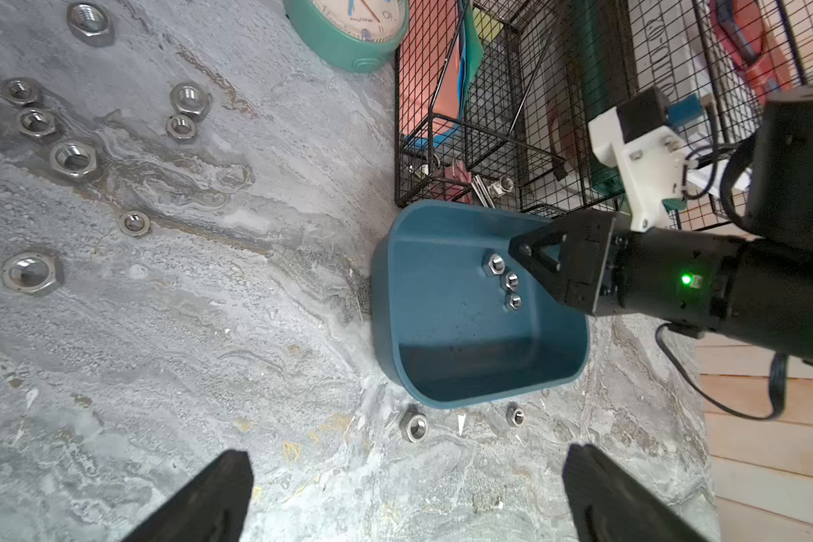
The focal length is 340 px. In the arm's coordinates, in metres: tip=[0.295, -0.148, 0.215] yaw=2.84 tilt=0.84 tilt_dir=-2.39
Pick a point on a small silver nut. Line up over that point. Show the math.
Small silver nut: at (30, 270)
Where the gripper would land: (284, 392)
Error right in the picture ≈ -0.157 m
Error up in the picture ≈ 0.075 m
Picture right, in the arm's axes = (cos(yaw), sin(yaw)) = (cos(2.84), sin(2.84)) = (-0.955, 0.297)
Picture up, in the arm's axes = (-sin(yaw), cos(yaw)) = (-0.297, -0.955)
Move = error right · picture right + error up · picture up = -0.157 · (-0.955, 0.297) + 0.075 · (-0.297, -0.955) = (0.128, -0.118) m
Goal = tip + move = (0.295, -0.148) + (0.128, -0.118) = (0.423, -0.266) m
Length of the move = √(0.128² + (-0.118)²) = 0.174 m
Already lined up (within 0.02 m)? 0.174 ≥ 0.02, so no
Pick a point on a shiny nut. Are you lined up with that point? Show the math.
Shiny nut: at (36, 121)
Where the gripper would land: (284, 392)
Error right in the picture ≈ -0.172 m
Error up in the picture ≈ 0.168 m
Picture right, in the arm's axes = (cos(yaw), sin(yaw)) = (cos(2.84), sin(2.84)) = (-0.955, 0.297)
Picture up, in the arm's axes = (-sin(yaw), cos(yaw)) = (-0.297, -0.955)
Move = error right · picture right + error up · picture up = -0.172 · (-0.955, 0.297) + 0.168 · (-0.297, -0.955) = (0.114, -0.212) m
Goal = tip + move = (0.295, -0.148) + (0.114, -0.212) = (0.409, -0.360) m
Length of the move = √(0.114² + (-0.212)²) = 0.241 m
Lined up (within 0.02 m)? 0.241 ≥ 0.02, so no
